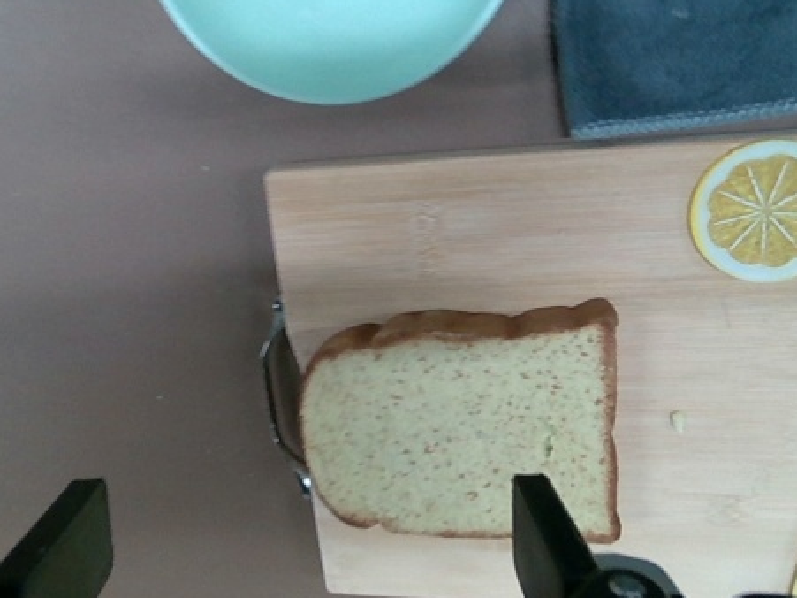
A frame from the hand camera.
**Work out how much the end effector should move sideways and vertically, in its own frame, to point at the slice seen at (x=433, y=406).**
It's 1.8 in right and 1.3 in down in the gripper's frame.

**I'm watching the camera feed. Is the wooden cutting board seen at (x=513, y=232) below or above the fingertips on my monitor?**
In the photo, the wooden cutting board seen at (x=513, y=232) is above the fingertips.

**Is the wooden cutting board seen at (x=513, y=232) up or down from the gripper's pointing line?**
The gripper should go up.

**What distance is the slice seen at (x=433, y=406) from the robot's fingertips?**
5.9 in in a straight line.

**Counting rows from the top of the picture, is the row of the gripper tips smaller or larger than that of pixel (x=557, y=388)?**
The row number is larger for the gripper tips.

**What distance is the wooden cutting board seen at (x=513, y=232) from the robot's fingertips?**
6.4 in in a straight line.

